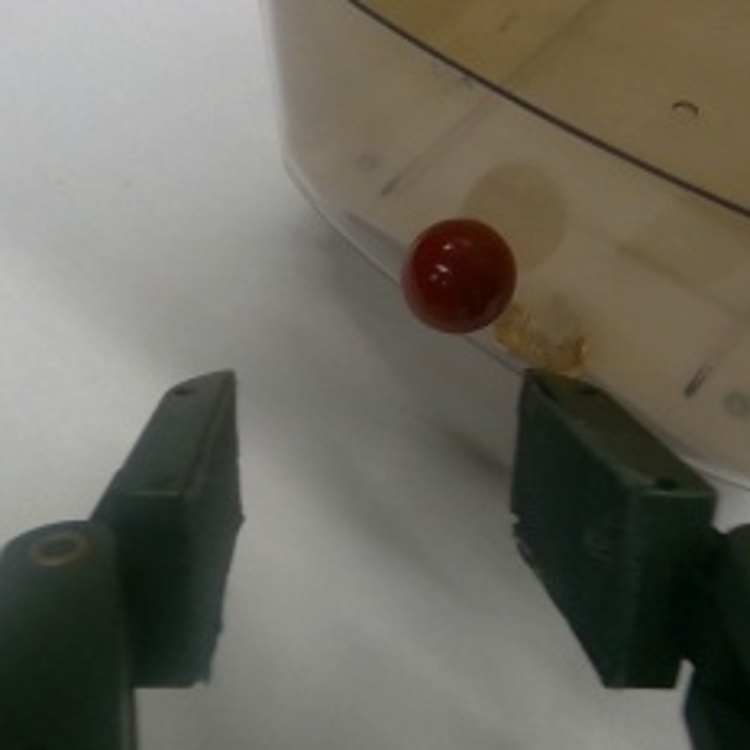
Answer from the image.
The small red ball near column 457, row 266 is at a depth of 10 cm.
